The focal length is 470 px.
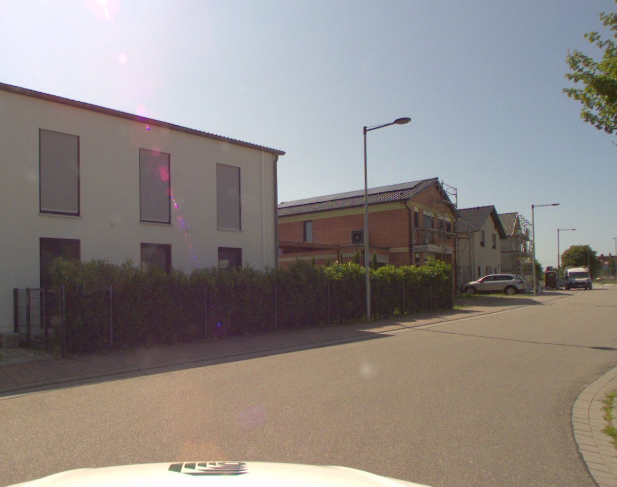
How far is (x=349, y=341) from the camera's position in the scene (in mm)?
11662

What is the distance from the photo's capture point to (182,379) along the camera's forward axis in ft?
22.5

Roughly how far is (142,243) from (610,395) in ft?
34.4

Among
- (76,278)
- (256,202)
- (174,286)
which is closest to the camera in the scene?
(76,278)

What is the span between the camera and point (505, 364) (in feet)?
29.9

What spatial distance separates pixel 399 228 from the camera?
1181 inches

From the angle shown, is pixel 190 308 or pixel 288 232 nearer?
pixel 190 308

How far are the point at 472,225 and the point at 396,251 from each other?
15822 mm

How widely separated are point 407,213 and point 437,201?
4334 mm

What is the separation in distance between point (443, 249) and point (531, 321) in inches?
553

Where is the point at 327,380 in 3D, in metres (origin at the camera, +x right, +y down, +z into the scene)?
(0.25, 2.04, 7.22)

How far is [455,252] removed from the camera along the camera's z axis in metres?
37.7

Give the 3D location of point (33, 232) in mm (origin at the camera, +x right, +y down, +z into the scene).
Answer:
(-6633, -319, 10396)

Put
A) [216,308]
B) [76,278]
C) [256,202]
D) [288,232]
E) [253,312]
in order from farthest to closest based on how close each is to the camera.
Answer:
1. [288,232]
2. [256,202]
3. [253,312]
4. [216,308]
5. [76,278]

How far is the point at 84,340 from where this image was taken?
847cm

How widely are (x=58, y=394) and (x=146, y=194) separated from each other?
27.1 ft

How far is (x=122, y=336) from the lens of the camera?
30.5 ft

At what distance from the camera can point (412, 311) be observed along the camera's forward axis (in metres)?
20.3

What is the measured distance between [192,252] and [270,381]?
315 inches

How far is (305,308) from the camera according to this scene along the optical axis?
46.3 feet

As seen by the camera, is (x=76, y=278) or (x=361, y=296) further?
(x=361, y=296)

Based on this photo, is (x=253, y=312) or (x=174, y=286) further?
(x=253, y=312)

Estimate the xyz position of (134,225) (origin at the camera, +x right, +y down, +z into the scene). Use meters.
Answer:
(-4.86, -0.54, 12.61)
